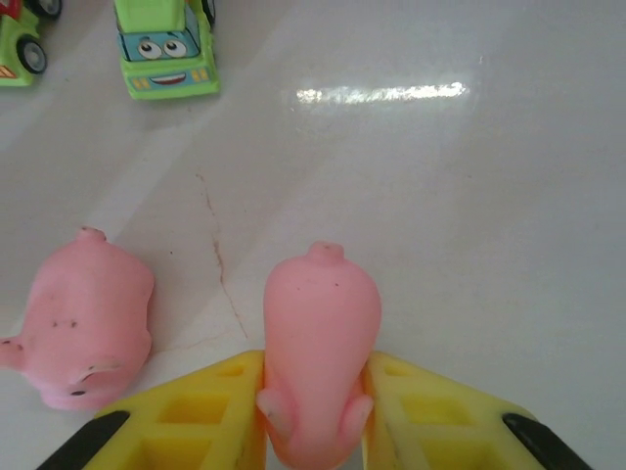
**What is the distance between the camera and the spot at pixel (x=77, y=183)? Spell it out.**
five inches

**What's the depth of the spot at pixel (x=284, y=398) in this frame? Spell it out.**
three inches

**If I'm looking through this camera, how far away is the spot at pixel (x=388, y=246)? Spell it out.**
five inches

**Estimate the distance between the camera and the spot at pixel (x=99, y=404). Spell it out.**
four inches

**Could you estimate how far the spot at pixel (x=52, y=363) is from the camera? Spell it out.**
four inches

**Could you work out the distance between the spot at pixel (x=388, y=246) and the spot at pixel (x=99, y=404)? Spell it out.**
four inches

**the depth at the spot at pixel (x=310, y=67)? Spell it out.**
five inches

